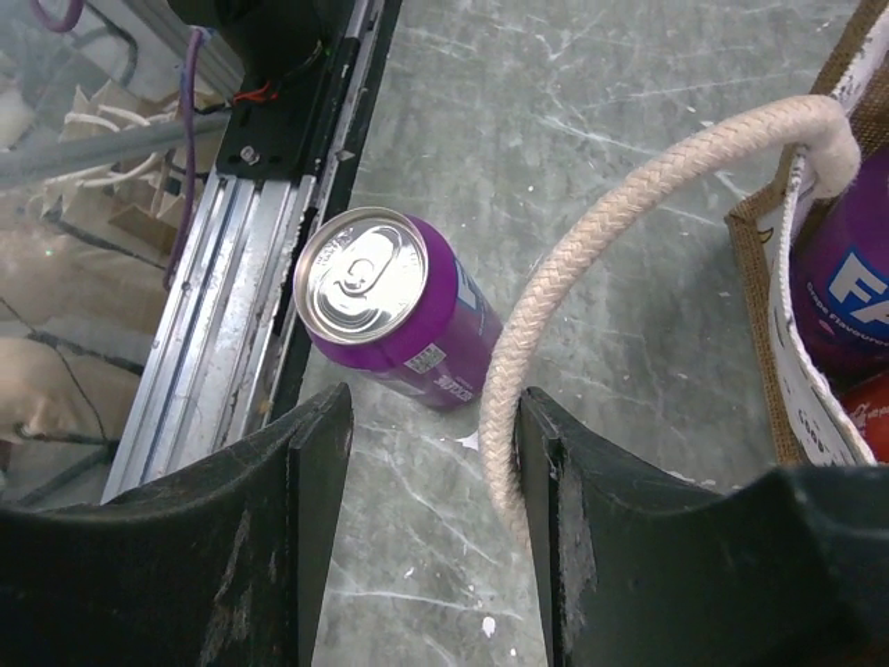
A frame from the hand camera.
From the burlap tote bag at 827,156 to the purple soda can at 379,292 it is 0.14m.
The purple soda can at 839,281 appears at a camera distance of 0.18m.
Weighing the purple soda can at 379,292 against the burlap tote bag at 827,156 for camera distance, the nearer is the burlap tote bag.
